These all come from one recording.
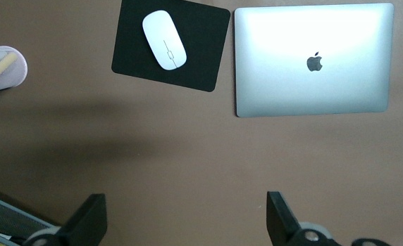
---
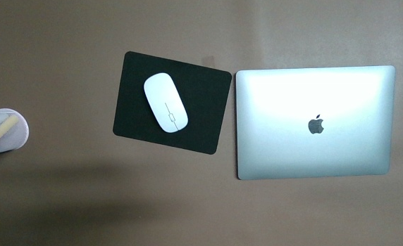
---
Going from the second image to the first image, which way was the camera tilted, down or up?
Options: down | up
down
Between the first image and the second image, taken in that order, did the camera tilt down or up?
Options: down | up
up
